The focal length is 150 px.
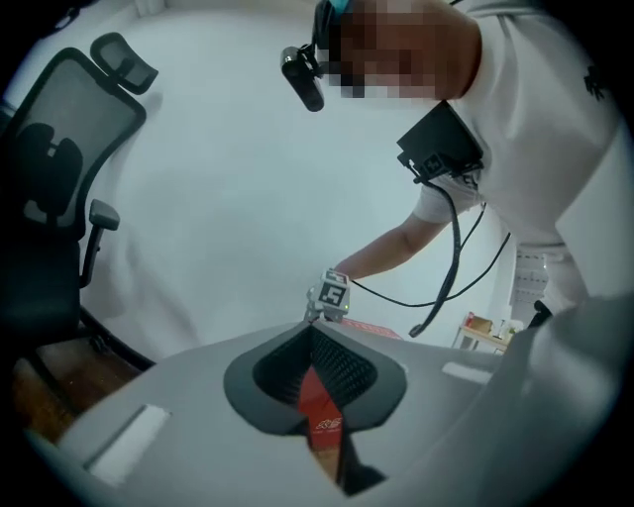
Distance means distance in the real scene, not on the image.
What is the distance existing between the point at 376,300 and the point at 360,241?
0.247 metres

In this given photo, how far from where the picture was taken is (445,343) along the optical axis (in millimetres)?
799

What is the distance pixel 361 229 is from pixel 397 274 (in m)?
0.256

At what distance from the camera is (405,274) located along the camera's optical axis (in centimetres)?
59.1

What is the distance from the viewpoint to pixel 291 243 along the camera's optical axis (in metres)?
0.466

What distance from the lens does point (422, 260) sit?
24.43 inches

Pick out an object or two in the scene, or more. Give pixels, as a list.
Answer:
- red box (320, 402)

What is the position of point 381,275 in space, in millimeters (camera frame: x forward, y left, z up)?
(555, -253, -92)

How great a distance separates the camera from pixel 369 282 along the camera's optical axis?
53.8 centimetres

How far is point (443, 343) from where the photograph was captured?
0.787 m

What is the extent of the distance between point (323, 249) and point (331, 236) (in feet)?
0.170

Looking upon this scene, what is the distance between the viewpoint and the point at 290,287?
1.519ft

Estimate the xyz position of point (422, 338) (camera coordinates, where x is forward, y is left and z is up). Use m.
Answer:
(0.695, -0.613, -0.501)

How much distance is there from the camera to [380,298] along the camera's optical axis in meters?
0.558

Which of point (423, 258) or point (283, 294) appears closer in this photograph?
point (283, 294)

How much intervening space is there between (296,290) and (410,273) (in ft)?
1.641
